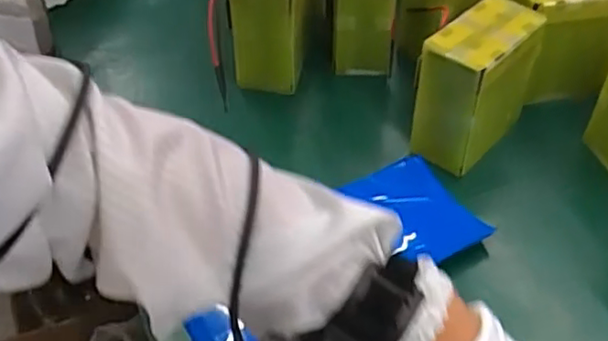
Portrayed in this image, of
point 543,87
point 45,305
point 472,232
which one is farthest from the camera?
point 45,305

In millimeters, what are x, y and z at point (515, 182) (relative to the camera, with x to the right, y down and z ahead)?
(240, 13, 719)

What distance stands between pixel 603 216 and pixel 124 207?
540 mm

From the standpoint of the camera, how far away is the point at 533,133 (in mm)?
762

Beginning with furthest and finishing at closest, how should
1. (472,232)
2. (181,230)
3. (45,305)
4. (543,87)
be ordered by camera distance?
1. (45,305)
2. (543,87)
3. (472,232)
4. (181,230)

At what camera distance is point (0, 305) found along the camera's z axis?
130.1 cm

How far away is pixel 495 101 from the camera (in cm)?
69.8

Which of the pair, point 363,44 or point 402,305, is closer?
point 402,305

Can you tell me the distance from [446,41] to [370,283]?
0.384 metres

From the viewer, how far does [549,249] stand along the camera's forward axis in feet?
2.132

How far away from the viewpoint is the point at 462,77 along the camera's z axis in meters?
0.619

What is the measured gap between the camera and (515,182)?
71.9 centimetres

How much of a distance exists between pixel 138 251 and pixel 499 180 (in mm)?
503

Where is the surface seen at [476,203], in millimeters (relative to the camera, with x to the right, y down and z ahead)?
(187, 36, 693)

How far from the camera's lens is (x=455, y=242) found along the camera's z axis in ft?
2.057

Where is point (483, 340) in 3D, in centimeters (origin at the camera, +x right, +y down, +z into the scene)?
(9.3, 8.8, 33.0)

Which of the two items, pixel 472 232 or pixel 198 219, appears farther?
pixel 472 232

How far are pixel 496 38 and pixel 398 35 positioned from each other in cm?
16.8

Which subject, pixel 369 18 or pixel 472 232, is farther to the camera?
pixel 369 18

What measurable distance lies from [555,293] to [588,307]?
0.032m

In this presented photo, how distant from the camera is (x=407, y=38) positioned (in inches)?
31.82

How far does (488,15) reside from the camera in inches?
27.03

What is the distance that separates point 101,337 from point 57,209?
25.66 inches
